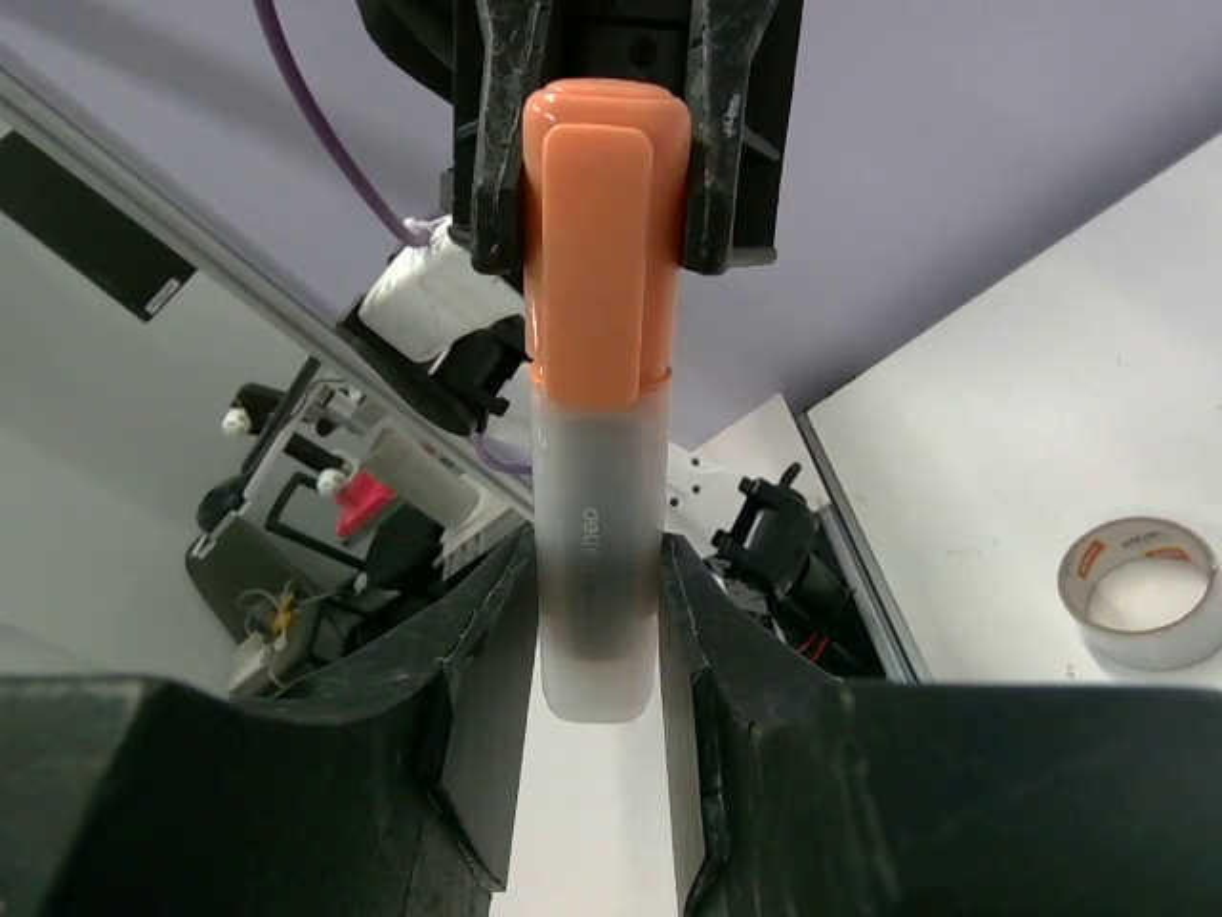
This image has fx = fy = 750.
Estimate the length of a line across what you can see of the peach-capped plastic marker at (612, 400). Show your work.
Real size ≈ 2.1 cm
Endpoints: (533, 400), (667, 400)
Size in pixels = 667 − 533 = 134 px
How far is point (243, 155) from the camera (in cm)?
66.2
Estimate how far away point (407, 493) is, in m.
1.19
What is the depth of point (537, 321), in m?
0.11
